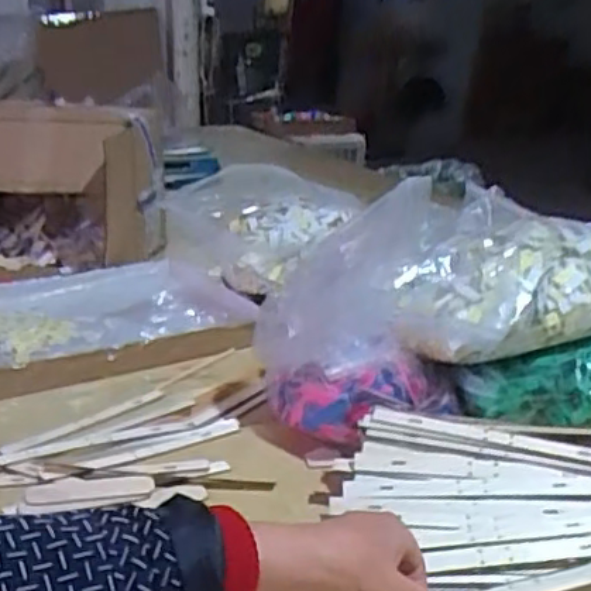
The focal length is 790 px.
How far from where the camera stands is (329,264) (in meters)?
0.730

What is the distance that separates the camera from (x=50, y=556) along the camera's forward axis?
1.150ft

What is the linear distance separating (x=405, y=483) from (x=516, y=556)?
0.328ft

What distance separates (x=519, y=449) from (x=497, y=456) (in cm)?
1.9

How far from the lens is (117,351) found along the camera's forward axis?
0.878 meters

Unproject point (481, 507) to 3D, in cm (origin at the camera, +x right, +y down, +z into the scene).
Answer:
(14.0, 16.0, 58.6)

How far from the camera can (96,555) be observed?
14.21 inches

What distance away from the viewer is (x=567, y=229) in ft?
2.543

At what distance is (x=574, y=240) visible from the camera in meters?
0.760

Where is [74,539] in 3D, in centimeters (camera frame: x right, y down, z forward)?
(-10.8, 11.8, 36.2)

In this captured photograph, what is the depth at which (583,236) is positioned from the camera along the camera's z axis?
0.769m

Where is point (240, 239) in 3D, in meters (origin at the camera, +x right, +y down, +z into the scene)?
(-0.071, -0.065, 1.029)

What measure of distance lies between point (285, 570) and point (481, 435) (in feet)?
0.864

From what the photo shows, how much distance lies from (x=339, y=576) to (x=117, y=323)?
0.673 metres

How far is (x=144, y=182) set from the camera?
1.203 metres

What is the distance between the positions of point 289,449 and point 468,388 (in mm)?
168

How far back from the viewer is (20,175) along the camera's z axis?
3.986 ft
